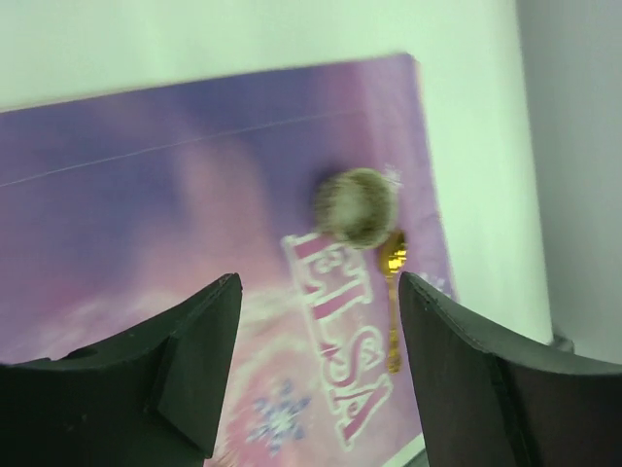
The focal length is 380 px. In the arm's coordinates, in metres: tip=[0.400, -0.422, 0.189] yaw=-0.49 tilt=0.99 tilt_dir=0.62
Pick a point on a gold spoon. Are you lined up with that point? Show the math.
Gold spoon: pixel (392, 258)
Spot straight below the gripper: (199, 254)
Offset right in the image ≈ 0.188 m
Offset up in the image ≈ -0.011 m
Image right, in the arm's axes = (cos(yaw), sin(yaw)) = (cos(-0.49), sin(-0.49)) = (0.882, -0.471)
Image up, in the arm's axes = (-sin(yaw), cos(yaw)) = (0.471, 0.882)
Move = offset right · image right + offset up · image up = 0.188 · (0.882, -0.471) + (-0.011) · (0.471, 0.882) = (0.161, -0.098) m
New position = tip + move = (0.400, -0.422) + (0.161, -0.098) = (0.561, -0.520) m
Distance to move = √(0.161² + (-0.098)²) = 0.188 m
Lined up (within 0.02 m)? 0.188 ≥ 0.02, so no
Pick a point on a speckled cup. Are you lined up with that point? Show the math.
Speckled cup: pixel (357, 199)
Spot straight below the gripper: (199, 254)
Offset right in the image ≈ 0.149 m
Offset up in the image ≈ 0.046 m
Image right, in the arm's axes = (cos(yaw), sin(yaw)) = (cos(-0.49), sin(-0.49)) = (0.882, -0.471)
Image up, in the arm's axes = (-sin(yaw), cos(yaw)) = (0.471, 0.882)
Move = offset right · image right + offset up · image up = 0.149 · (0.882, -0.471) + 0.046 · (0.471, 0.882) = (0.153, -0.030) m
New position = tip + move = (0.400, -0.422) + (0.153, -0.030) = (0.553, -0.452) m
Distance to move = √(0.153² + (-0.030)²) = 0.156 m
Lined up (within 0.02 m)? 0.156 ≥ 0.02, so no
